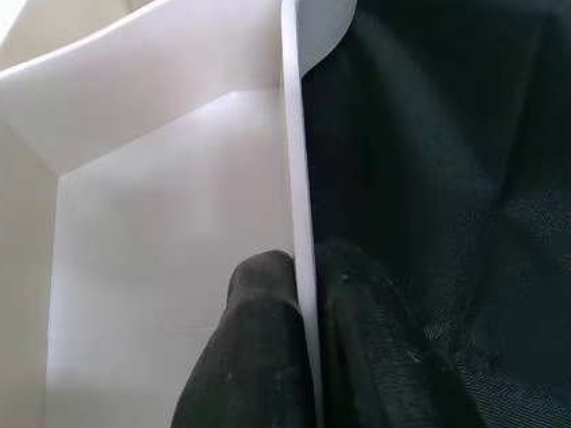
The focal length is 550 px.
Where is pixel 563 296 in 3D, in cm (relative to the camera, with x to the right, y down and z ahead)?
(5.9, 1.8, 11.6)

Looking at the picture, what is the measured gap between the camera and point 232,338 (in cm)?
6.5

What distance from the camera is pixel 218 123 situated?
152 millimetres

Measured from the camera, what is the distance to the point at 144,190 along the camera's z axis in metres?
0.148

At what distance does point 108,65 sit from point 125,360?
72mm

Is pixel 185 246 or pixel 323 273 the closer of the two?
pixel 323 273

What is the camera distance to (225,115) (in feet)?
0.499

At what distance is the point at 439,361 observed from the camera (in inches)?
2.52

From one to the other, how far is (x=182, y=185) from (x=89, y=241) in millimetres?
30

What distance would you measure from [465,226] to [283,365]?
0.077 m

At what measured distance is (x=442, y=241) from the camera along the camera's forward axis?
0.407 ft

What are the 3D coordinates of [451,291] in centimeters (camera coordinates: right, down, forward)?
(3.6, 1.7, 11.9)

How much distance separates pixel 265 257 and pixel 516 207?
72 mm

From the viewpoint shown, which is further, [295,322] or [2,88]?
[2,88]

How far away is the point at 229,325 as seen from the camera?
6.9 cm

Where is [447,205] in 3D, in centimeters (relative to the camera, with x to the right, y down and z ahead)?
(3.8, -0.2, 12.8)

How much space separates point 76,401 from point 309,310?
0.079m

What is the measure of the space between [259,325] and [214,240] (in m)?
0.072

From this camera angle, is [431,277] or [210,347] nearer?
[210,347]

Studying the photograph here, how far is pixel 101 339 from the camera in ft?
0.426

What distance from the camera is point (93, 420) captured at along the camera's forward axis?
121 millimetres
